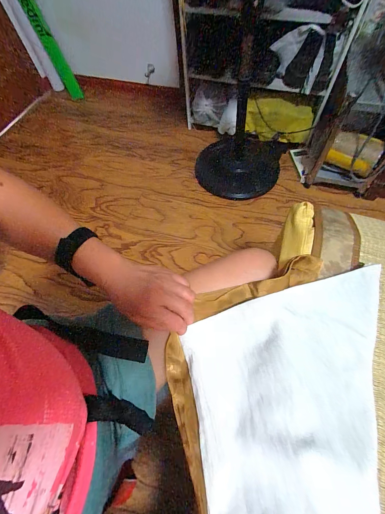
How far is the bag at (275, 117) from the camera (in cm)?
113.2
